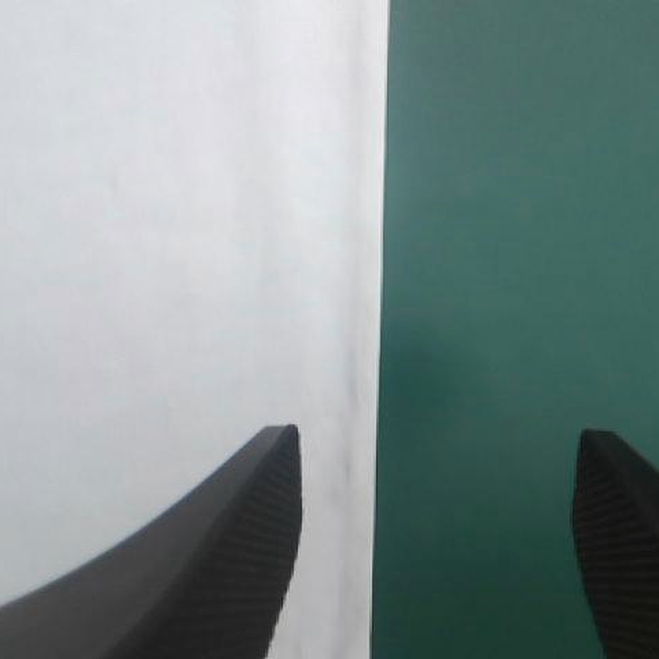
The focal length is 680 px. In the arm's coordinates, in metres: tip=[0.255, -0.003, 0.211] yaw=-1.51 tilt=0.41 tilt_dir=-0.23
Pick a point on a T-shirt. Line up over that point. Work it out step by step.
T-shirt: pixel (173, 206)
Going straight down, the gripper lands at: (387, 394)
Offset right in the picture ≈ -0.077 m
Offset up in the picture ≈ 0.066 m
Picture right, in the arm's axes = (cos(yaw), sin(yaw)) = (cos(-1.51), sin(-1.51)) = (0.061, -0.998)
Picture up, in the arm's axes = (-sin(yaw), cos(yaw)) = (0.998, 0.061)
Move = offset right × picture right + offset up × picture up = -0.077 × (0.061, -0.998) + 0.066 × (0.998, 0.061) = (0.061, 0.081) m
New position = tip + move = (0.255, -0.003) + (0.061, 0.081) = (0.316, 0.078) m
Distance to move = √(0.061² + 0.081²) = 0.101 m
Lined up before moving (within 0.02 m)? 0.101 ≥ 0.02, so no
